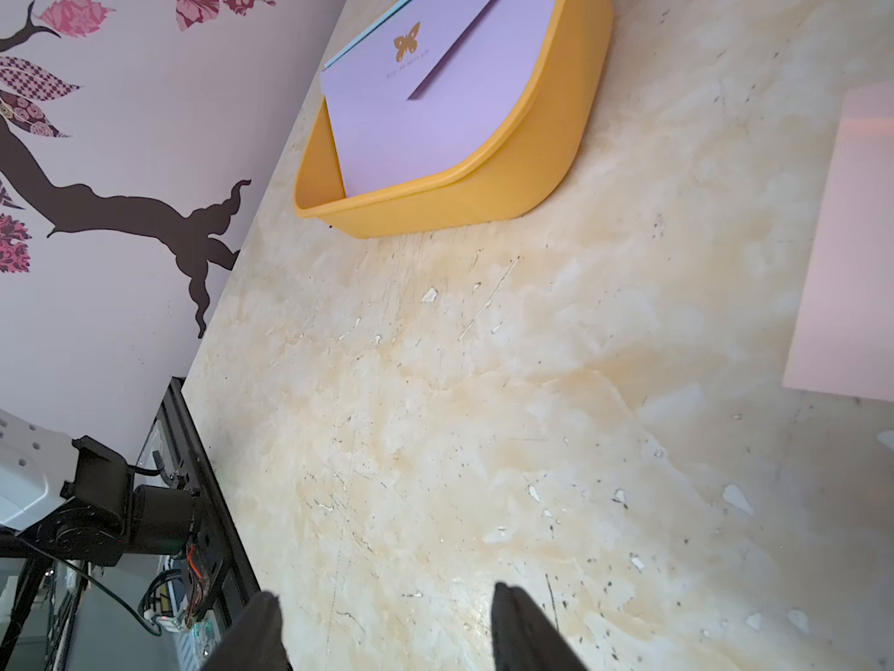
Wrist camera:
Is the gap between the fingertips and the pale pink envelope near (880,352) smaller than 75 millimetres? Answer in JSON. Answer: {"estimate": false}
